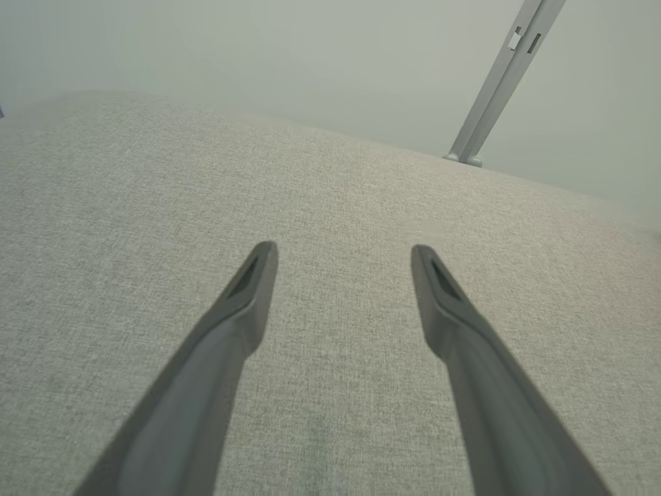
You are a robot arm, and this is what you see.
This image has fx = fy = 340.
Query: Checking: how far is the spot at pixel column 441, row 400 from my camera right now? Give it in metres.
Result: Roughly 0.196 m.
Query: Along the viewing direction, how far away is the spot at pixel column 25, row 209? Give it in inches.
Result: Roughly 8.8 in.
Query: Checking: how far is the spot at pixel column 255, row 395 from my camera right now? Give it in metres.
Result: Roughly 0.176 m.
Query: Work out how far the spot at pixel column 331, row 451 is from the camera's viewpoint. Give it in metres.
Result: Roughly 0.168 m.
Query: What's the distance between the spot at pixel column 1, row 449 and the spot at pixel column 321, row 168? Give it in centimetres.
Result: Roughly 28.7 cm.
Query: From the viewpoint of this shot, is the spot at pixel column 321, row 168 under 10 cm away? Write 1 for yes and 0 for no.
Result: 0
